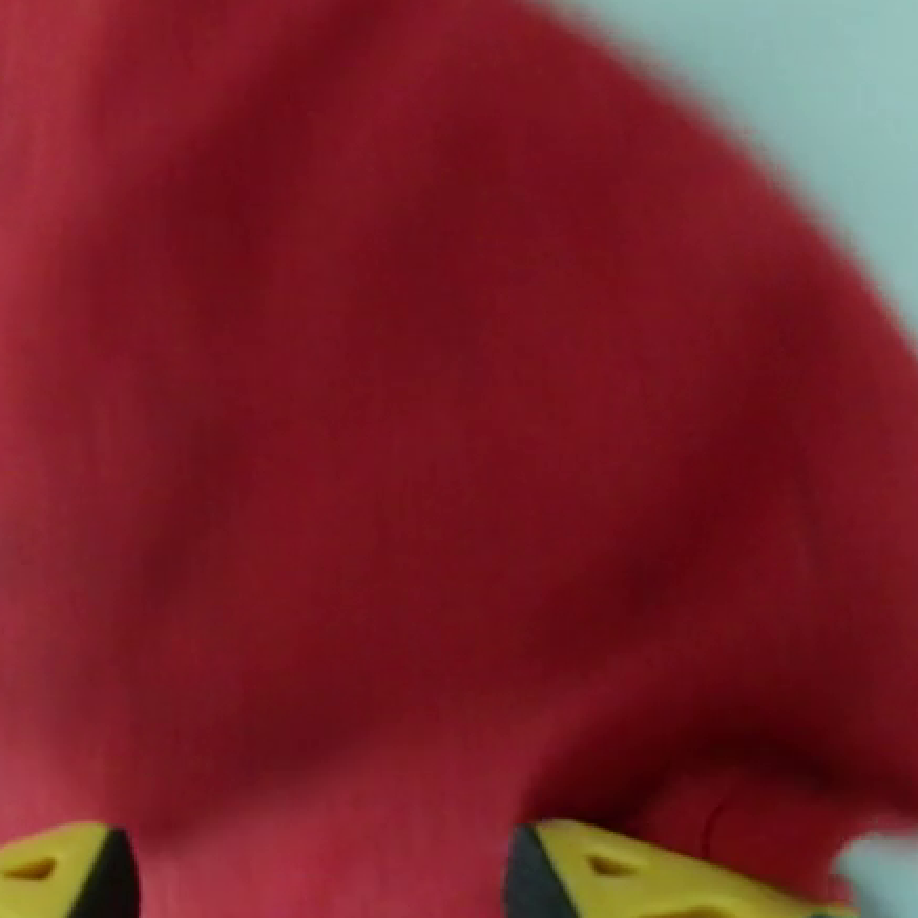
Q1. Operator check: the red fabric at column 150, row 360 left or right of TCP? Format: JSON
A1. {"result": "left"}

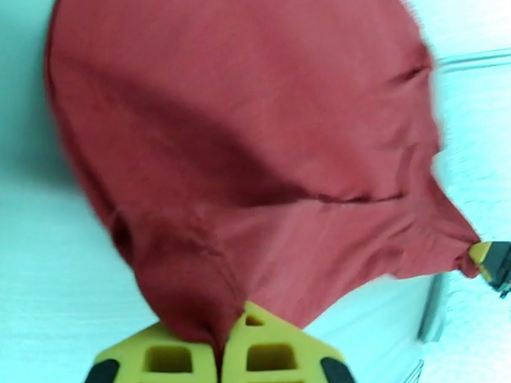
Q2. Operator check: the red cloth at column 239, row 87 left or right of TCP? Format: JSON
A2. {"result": "right"}

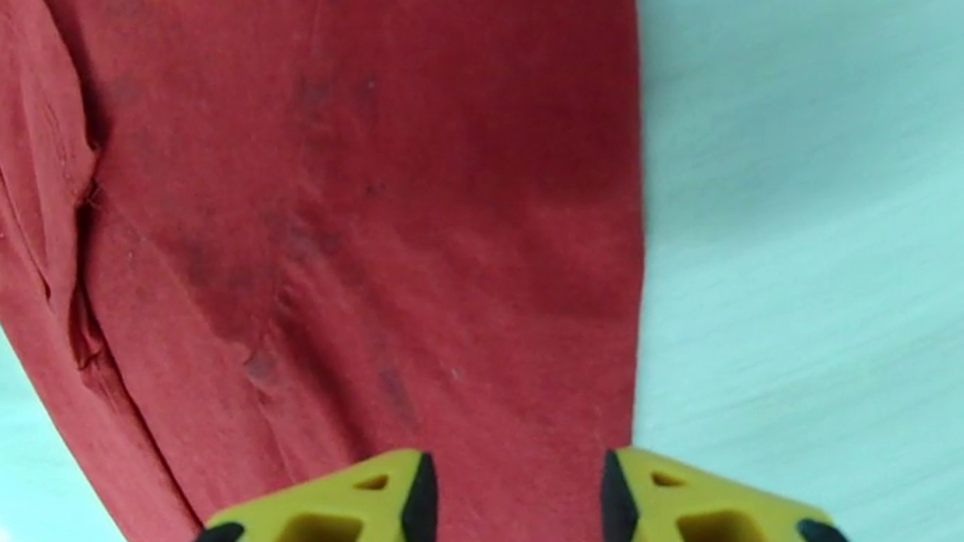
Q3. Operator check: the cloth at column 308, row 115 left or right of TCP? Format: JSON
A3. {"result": "left"}

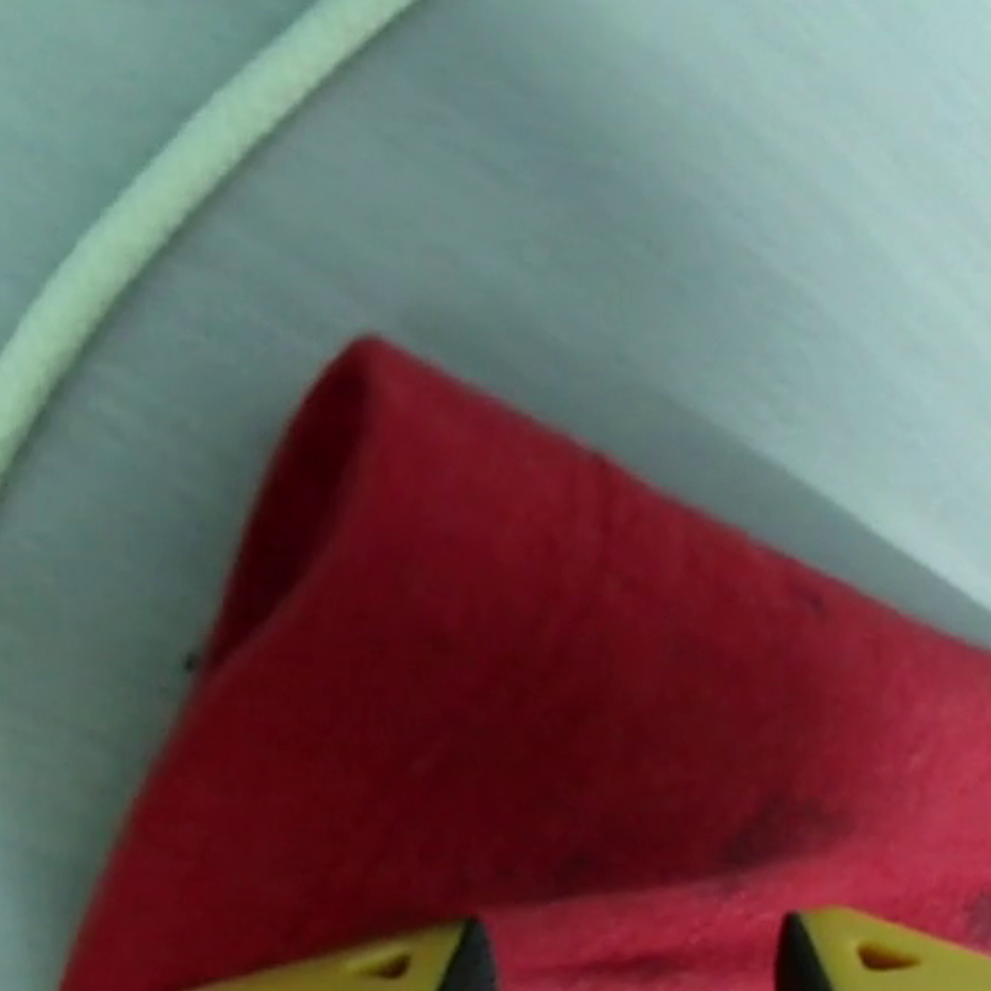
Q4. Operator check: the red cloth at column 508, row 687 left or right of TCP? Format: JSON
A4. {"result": "left"}

